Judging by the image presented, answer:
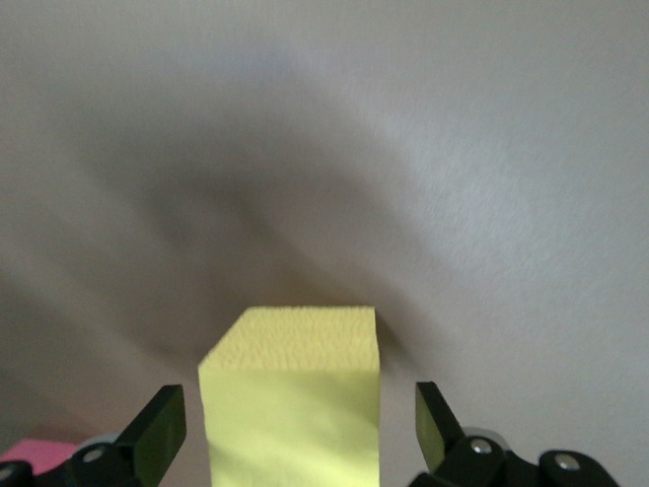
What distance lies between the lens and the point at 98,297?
0.185m

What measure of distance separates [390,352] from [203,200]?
0.108 metres

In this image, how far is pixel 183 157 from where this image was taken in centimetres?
17.0

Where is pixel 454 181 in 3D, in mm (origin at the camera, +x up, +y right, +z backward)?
(27, 53, -162)

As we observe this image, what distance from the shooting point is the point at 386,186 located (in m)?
0.165

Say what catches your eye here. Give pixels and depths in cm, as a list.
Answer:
- yellow cube (291, 395): 12.1 cm

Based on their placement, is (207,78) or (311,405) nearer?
(311,405)

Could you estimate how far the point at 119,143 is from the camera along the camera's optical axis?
0.171m

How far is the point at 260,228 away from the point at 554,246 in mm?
125

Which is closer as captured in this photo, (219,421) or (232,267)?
(219,421)

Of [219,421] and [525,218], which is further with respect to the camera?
[525,218]

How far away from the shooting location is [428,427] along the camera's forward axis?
0.130 metres

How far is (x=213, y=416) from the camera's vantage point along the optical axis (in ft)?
0.410

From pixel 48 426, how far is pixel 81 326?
0.198 ft

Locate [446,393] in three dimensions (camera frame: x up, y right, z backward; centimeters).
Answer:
(-6.8, 5.5, -17.9)

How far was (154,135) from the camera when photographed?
169 mm

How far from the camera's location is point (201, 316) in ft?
0.597

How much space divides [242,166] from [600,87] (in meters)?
0.147
